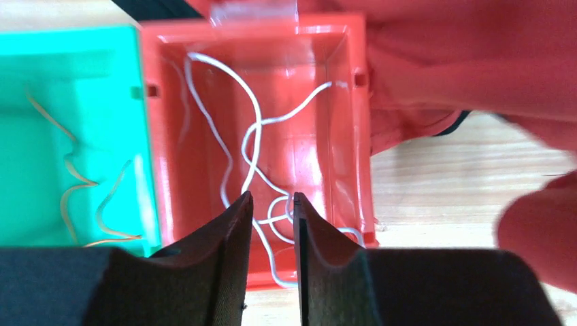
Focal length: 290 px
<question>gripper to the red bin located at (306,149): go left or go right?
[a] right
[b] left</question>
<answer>[a]</answer>
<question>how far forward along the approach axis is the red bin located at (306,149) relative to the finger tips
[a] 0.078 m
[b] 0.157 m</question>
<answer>[a]</answer>
